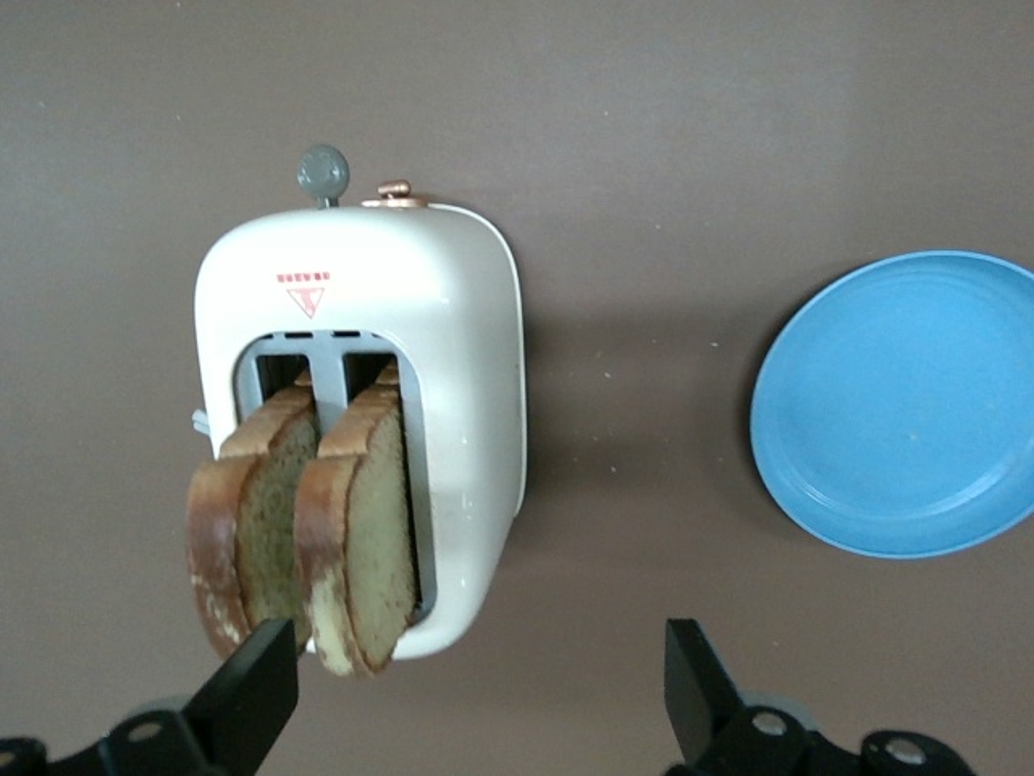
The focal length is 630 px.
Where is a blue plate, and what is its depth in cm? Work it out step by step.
Position in the image: (892, 413)
Endpoints: (892, 259), (892, 556)
Size in the image = 556 - 259 = 297 px
Actual size: about 19.5 cm
Distance = focal length * actual size / size in the image = 630 * 19.5 / 297 = 41.4 cm
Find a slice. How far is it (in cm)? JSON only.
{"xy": [246, 586], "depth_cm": 23.2}
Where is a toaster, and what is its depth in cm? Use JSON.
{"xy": [328, 290], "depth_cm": 26.5}
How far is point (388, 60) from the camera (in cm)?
38.8
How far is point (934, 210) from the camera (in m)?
0.37
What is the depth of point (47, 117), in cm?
42.6
